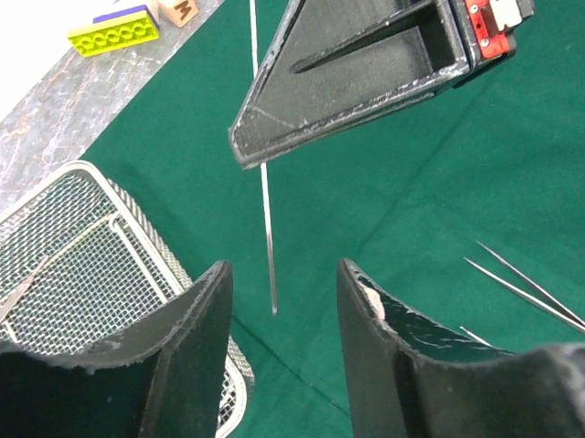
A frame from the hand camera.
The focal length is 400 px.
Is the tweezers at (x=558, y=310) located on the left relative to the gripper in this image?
No
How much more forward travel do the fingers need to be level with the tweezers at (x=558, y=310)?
0.051 m along the approach axis.
